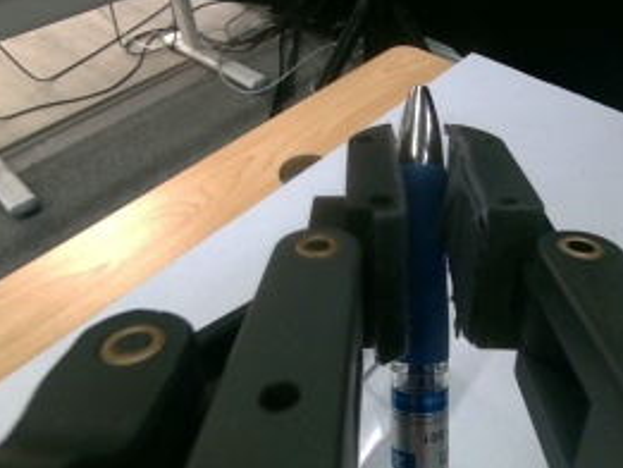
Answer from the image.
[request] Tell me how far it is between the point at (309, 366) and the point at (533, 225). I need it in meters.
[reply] 0.04 meters.
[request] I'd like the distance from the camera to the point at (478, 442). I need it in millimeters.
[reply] 276 millimeters.
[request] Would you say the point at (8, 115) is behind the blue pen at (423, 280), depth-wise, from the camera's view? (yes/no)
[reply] Yes.
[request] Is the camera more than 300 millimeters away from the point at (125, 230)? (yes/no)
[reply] Yes.
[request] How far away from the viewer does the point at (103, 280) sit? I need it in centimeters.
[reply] 41 centimeters.
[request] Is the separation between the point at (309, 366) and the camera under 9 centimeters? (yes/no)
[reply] Yes.
